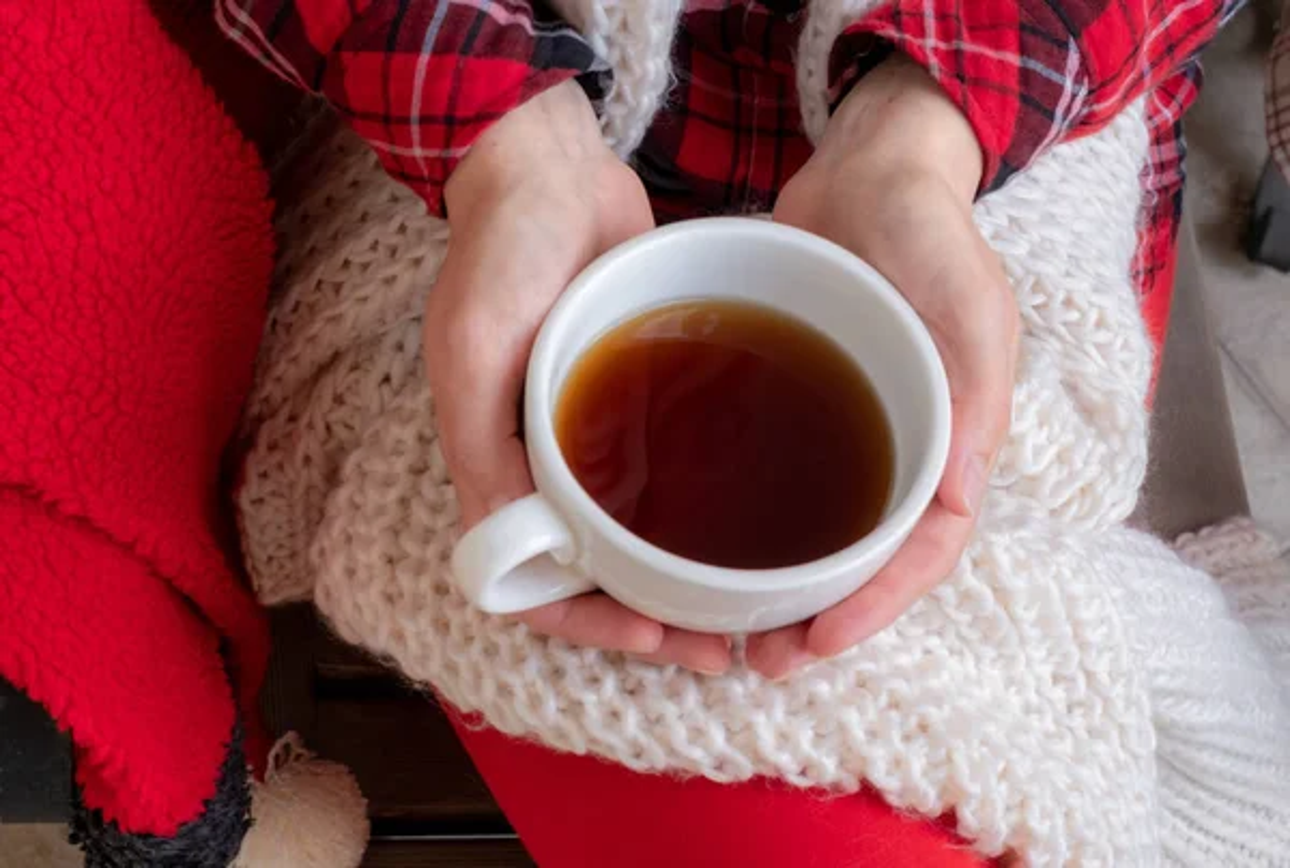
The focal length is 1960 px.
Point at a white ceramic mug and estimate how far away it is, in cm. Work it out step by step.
Position in the image: (641, 570)
Endpoints: (486, 609), (891, 286)
Size in the image = √((891 - 486)² + (609 - 286)²) = 518 px
Real size ≈ 13.5 cm
Depth = focal length × real size / size in the image = 1960 × 13.5 / 518 = 51.1 cm
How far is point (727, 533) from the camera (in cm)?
52.7
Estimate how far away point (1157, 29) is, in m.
0.625
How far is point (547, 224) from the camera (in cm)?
56.3
